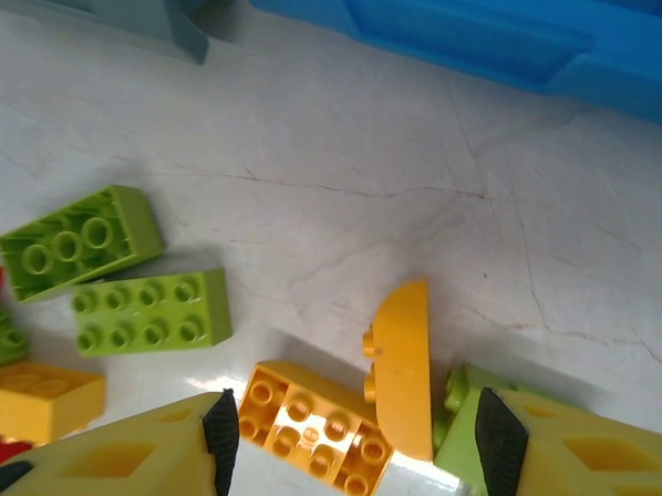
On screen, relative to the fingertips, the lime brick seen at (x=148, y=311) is higher.
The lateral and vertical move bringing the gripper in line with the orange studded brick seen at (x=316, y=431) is 0.015 m to the left and 0.067 m down.
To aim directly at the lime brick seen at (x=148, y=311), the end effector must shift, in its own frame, down.
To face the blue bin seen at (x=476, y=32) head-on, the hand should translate 0.036 m to the right and 0.074 m up.
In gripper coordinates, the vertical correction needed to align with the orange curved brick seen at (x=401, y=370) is 0.031 m down.
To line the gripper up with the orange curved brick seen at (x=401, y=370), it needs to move 0.016 m to the right.
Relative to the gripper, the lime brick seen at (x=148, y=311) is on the left.
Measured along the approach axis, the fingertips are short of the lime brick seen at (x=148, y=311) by 0.083 m.
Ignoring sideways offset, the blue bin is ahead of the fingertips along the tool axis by 0.075 m.
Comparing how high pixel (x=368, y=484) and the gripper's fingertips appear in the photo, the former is lower.
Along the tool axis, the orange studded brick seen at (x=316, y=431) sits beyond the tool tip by 0.053 m.
